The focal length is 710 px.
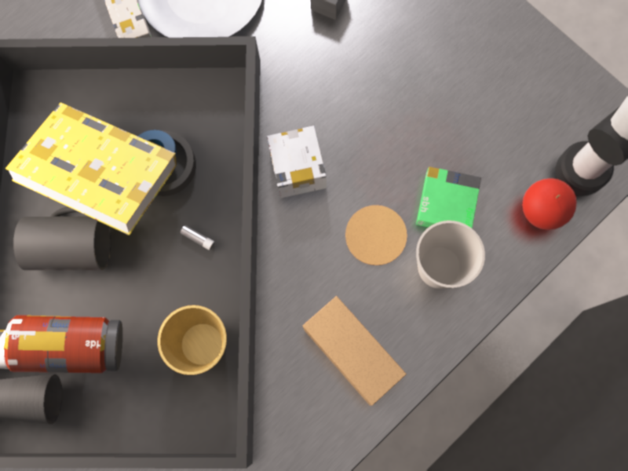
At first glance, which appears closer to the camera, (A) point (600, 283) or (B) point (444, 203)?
(B) point (444, 203)

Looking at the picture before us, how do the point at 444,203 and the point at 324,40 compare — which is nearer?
the point at 444,203

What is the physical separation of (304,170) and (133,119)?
0.945 ft

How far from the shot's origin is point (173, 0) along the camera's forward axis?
1123mm

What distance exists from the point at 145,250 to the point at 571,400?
2.595 feet

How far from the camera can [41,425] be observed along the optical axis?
0.976m

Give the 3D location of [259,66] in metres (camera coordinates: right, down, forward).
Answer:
(-0.083, -0.259, 1.079)

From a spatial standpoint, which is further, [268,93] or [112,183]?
[268,93]

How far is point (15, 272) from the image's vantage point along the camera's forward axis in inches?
40.45

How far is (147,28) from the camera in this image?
109.2 cm

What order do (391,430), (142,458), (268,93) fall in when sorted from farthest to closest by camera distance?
1. (268,93)
2. (391,430)
3. (142,458)

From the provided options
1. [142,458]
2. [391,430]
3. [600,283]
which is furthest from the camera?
[600,283]

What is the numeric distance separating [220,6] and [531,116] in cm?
51.4

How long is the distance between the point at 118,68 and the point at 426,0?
49.6 centimetres

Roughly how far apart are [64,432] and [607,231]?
154.6cm

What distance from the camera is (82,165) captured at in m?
0.957

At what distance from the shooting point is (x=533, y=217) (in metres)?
0.986

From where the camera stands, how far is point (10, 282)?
1024 millimetres

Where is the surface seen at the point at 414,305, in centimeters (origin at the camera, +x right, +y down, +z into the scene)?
(14.3, 10.0, 100.6)

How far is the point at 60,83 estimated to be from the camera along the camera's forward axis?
1.095 meters

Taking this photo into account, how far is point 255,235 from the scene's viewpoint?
101.1cm

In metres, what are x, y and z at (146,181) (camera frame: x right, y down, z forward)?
(-0.227, -0.073, 0.954)

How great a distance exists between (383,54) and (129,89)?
0.397 metres
